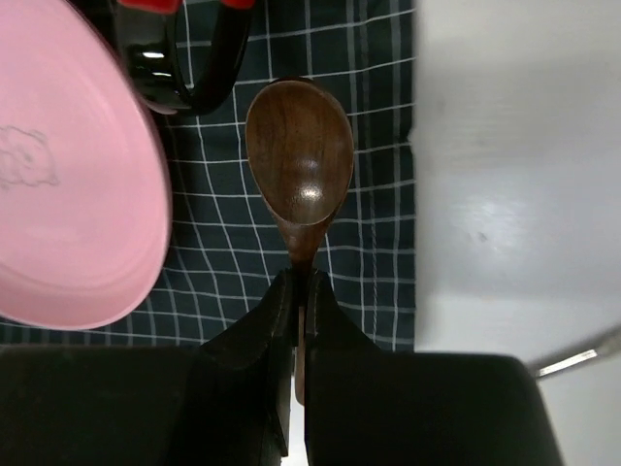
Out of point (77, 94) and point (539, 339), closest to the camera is point (77, 94).
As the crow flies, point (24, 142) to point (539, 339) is 28.9 centimetres.
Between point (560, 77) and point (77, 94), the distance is 20.6 centimetres.
